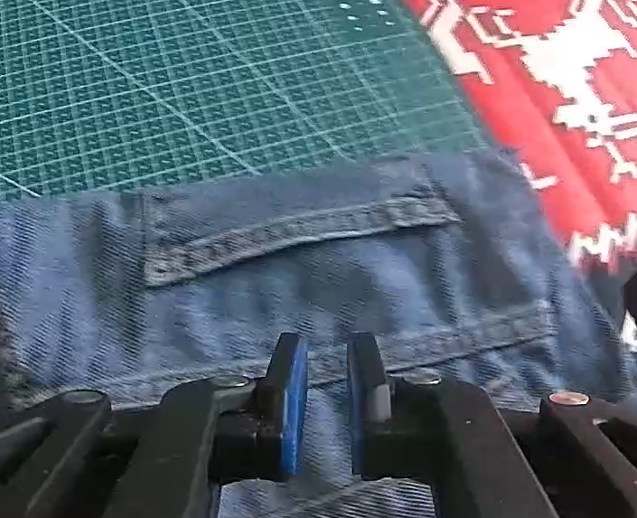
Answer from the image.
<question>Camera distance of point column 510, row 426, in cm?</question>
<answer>9.6 centimetres</answer>
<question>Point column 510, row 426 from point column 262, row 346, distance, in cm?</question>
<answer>14.9 centimetres</answer>
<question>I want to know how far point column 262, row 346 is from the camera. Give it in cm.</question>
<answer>23.7 centimetres</answer>
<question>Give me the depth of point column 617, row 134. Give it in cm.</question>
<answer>34.6 centimetres</answer>
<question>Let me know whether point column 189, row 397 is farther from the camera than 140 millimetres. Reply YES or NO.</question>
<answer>NO</answer>
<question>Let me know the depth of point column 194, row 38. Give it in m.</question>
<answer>0.338 metres</answer>
